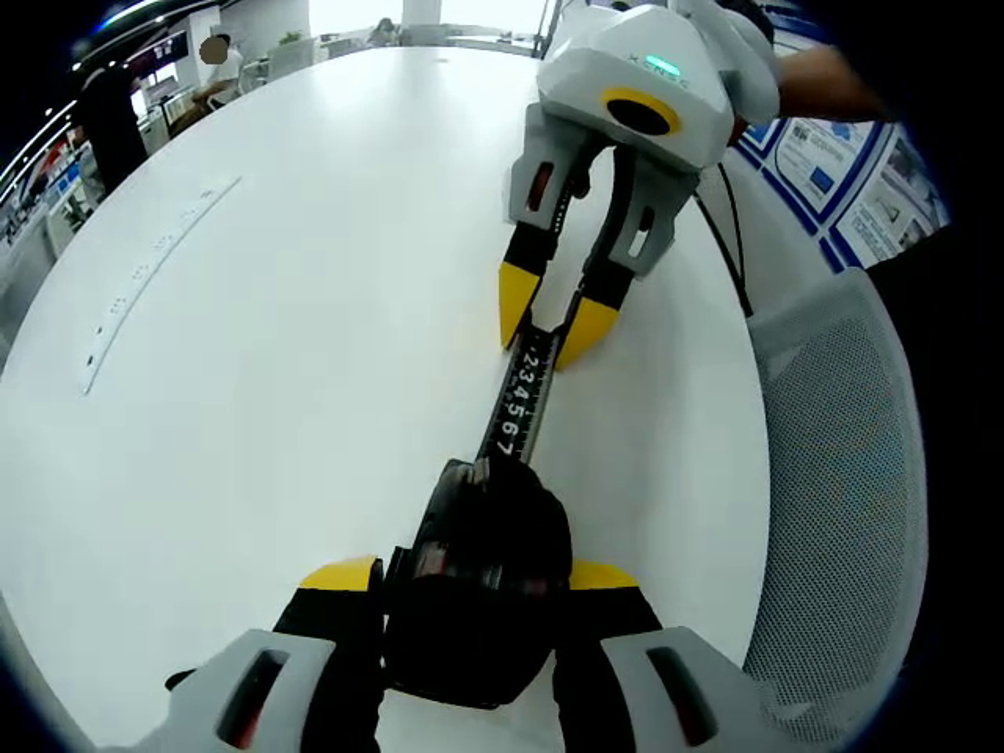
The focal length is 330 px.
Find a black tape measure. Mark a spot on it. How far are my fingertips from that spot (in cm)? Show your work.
Where the fingertips would meet: pixel (490, 554), depth ≈ 11.6 cm
Black tape measure: pixel (518, 414), depth ≈ 17.2 cm
Ahead = object depth − fingertip depth = 17.2 − 11.6 = 5.6 cm
Right of the fingertips ≈ 1.6 cm
Down from the fingertips ≈ -5.0 cm
Distance = √(ahead² + right² + down²) = √(5.6² + 1.6² + (-5.0)²) = 7.7 cm
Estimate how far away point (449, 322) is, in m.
0.200
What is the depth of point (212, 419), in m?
0.160
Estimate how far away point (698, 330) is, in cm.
22.2
